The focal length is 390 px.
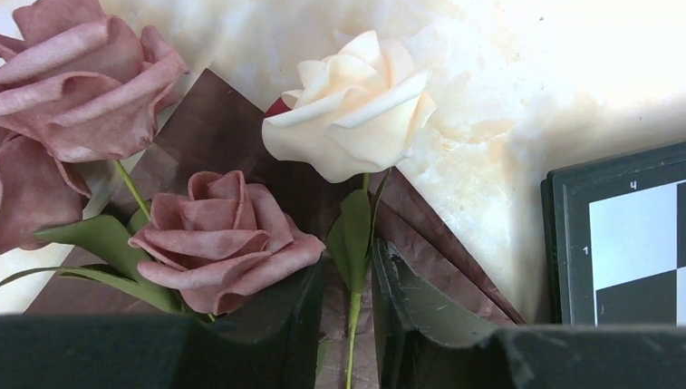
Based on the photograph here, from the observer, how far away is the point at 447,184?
152 millimetres

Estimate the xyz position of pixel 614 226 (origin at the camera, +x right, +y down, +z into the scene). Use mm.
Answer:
(102, 12, 142)

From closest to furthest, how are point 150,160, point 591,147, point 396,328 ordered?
point 396,328
point 150,160
point 591,147

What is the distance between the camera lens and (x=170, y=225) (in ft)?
0.333

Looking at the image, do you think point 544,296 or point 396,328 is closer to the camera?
point 396,328

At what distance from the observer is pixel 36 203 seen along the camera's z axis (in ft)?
0.354

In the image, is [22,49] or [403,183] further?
[403,183]

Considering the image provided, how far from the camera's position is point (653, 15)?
0.486 feet

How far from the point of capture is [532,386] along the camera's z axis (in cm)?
3.0

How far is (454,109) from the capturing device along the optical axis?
147 millimetres

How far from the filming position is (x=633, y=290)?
14.9cm

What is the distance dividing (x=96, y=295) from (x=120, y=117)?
0.245 feet

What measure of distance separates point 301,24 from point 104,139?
0.239ft

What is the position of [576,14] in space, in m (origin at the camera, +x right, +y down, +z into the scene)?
(0.088, -0.068, 0.145)

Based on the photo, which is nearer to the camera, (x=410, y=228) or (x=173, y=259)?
(x=173, y=259)

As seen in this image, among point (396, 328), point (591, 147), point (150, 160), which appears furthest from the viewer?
point (591, 147)

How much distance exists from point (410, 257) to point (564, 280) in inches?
2.28

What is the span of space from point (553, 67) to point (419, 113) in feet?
0.246

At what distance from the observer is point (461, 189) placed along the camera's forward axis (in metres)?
0.153

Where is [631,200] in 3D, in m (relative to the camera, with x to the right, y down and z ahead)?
(0.107, 0.002, 0.141)

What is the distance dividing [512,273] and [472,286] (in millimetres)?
20

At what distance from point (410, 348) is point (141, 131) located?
3.50 inches

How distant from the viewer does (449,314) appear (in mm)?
80
